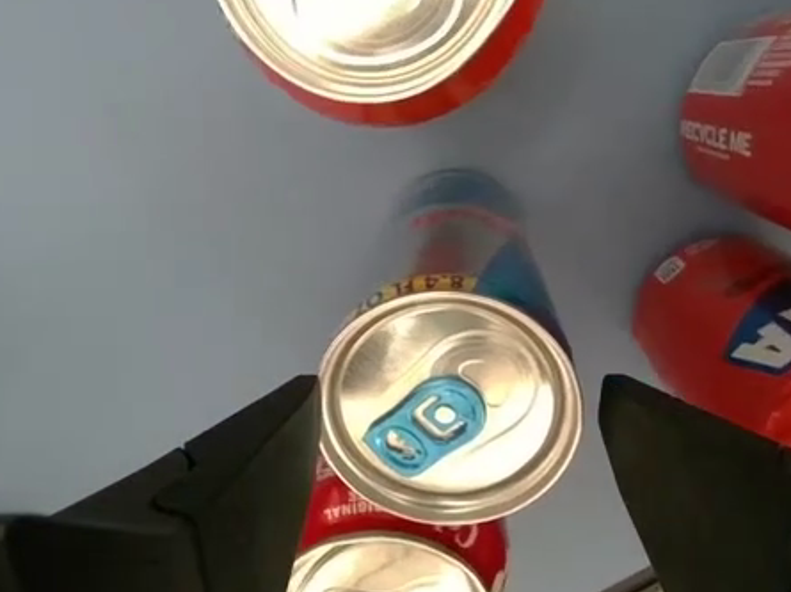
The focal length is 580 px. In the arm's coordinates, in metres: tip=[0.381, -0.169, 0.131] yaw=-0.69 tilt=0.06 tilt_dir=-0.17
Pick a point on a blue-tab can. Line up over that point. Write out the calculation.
Blue-tab can: at (448, 424)
Where the gripper would land: (460, 401)
Error right in the image ≈ -0.002 m
Error up in the image ≈ -0.005 m
Image right, in the arm's axes = (cos(yaw), sin(yaw)) = (cos(-0.69), sin(-0.69)) = (0.771, -0.637)
Image up, in the arm's axes = (-sin(yaw), cos(yaw)) = (0.637, 0.771)
Move = error right × image right + error up × image up = -0.002 × (0.771, -0.637) + (-0.005) × (0.637, 0.771) = (-0.005, -0.003) m
Goal = tip + move = (0.381, -0.169) + (-0.005, -0.003) = (0.376, -0.172) m
Length of the move = √((-0.005)² + (-0.003)²) = 0.006 m
Already lined up (within 0.02 m)? 0.006 < 0.02, so yes
